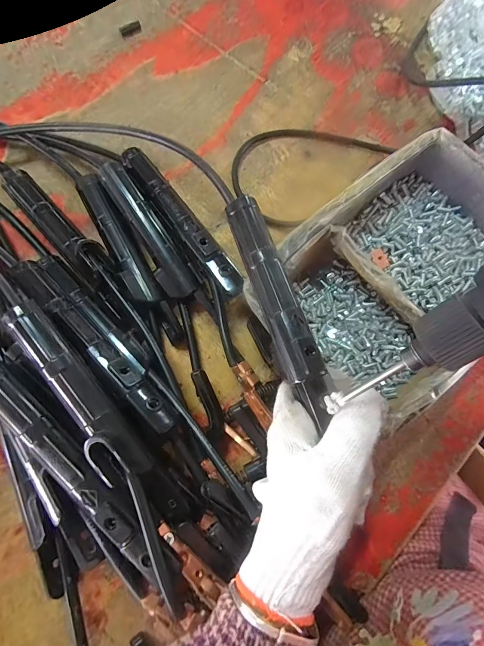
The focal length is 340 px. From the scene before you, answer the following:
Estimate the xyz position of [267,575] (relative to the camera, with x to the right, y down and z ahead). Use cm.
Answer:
(1.4, 14.1, 19.1)

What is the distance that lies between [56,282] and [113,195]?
0.101m

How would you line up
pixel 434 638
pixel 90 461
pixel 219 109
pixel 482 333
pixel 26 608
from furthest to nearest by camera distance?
1. pixel 219 109
2. pixel 26 608
3. pixel 90 461
4. pixel 434 638
5. pixel 482 333

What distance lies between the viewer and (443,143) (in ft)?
1.052

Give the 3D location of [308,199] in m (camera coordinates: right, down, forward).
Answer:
(0.073, -0.134, 0.373)

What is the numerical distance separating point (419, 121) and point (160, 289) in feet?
1.183

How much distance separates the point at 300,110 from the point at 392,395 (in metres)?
0.336

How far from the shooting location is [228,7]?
44.1 centimetres

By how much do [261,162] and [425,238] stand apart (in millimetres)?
192

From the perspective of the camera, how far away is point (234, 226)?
27.9 cm

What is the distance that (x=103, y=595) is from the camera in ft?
0.922

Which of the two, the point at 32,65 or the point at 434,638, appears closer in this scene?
the point at 434,638

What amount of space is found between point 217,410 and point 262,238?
14.6 centimetres

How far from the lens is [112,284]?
0.320 meters

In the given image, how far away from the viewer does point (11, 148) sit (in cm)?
38.3

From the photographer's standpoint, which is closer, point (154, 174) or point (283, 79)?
point (154, 174)

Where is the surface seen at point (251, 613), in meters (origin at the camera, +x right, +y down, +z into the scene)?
(0.005, 0.156, 0.184)

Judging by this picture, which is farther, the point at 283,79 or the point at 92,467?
the point at 283,79

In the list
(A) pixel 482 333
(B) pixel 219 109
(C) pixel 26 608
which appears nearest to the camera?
(A) pixel 482 333

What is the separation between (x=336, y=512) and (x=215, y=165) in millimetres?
347

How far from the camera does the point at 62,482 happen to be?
0.779ft

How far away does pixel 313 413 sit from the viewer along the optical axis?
0.227 m

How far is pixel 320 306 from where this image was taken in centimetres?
32.6
